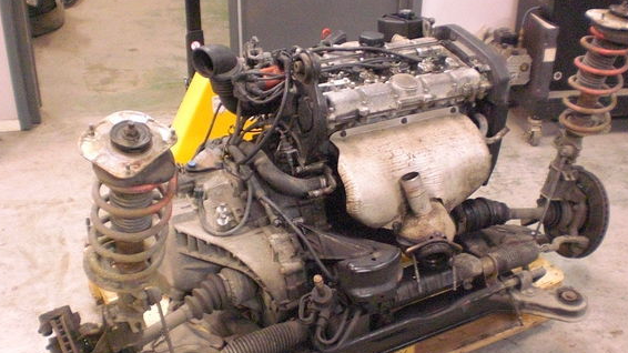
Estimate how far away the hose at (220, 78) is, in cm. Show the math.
Opposite edges: (191, 50), (237, 106)
Physical size ≈ 17.4 cm
Size in pixels = √((237 − 191)² + (106 − 50)²) = 72 px
Focal length ≈ 740 px
Distance = focal length × physical size / size in pixels = 740 × 17.4 / 72 = 178.8 cm
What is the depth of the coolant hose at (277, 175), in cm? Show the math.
Opposite edges: (237, 147), (332, 190)
Physical size ≈ 26.1 cm
Size in pixels = √((332 − 237)² + (190 − 147)²) = 104 px
Distance = focal length × physical size / size in pixels = 740 × 26.1 / 104 = 185.7 cm
